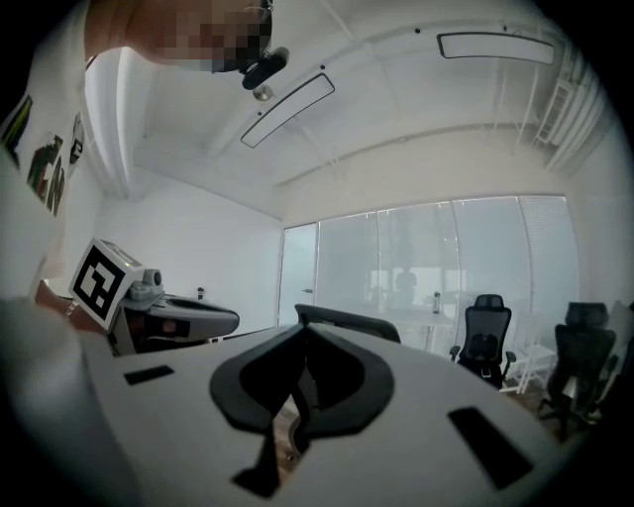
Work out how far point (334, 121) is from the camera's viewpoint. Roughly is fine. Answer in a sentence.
The camera sees point (334, 121) at a depth of 169 centimeters.
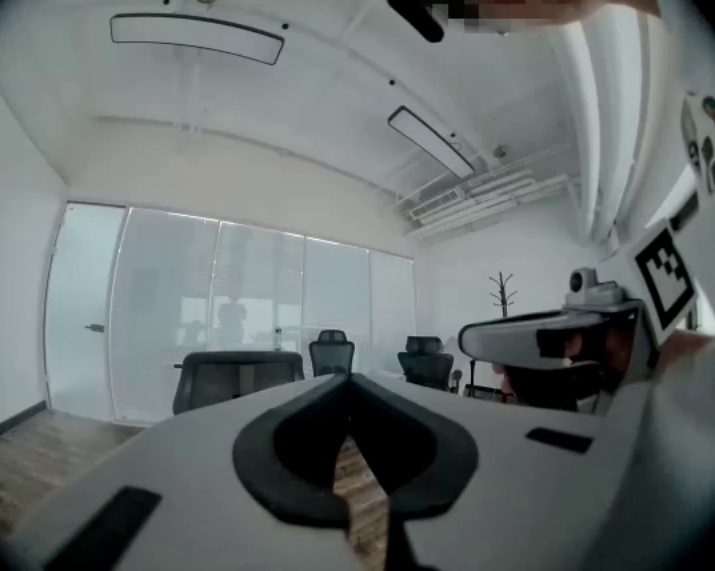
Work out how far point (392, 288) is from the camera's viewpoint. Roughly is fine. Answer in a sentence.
The camera sees point (392, 288) at a depth of 340 centimeters.
